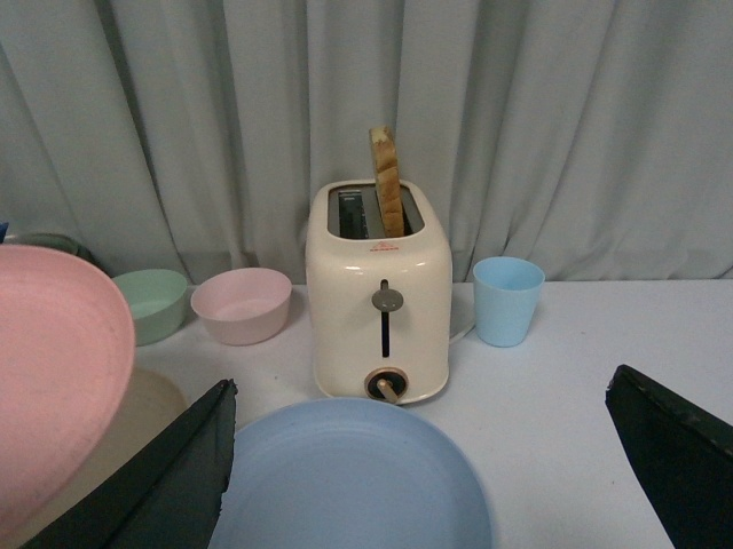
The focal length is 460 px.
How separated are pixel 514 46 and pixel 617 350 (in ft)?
1.139

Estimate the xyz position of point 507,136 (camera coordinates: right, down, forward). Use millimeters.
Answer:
(155, -158, 499)

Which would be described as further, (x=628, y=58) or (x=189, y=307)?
(x=189, y=307)

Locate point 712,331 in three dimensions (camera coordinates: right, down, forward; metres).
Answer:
(0.407, 0.060, 0.531)

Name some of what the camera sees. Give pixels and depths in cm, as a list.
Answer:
- cream toaster (384, 287): 36.3 cm

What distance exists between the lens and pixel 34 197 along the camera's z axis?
0.559 metres

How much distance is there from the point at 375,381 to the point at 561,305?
1.012 feet

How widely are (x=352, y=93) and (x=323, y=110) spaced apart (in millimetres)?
36

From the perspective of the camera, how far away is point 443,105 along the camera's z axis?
473 millimetres

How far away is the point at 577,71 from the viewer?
0.458 meters

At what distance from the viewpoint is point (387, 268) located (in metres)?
0.364

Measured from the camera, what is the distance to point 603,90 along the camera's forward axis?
0.478m

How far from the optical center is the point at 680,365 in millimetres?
484

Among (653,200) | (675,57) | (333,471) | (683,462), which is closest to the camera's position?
(683,462)

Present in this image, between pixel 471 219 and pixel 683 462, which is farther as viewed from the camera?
pixel 471 219

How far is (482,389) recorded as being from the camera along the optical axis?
459 mm

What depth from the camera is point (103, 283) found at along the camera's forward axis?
28.8 cm

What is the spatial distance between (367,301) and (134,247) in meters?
0.384
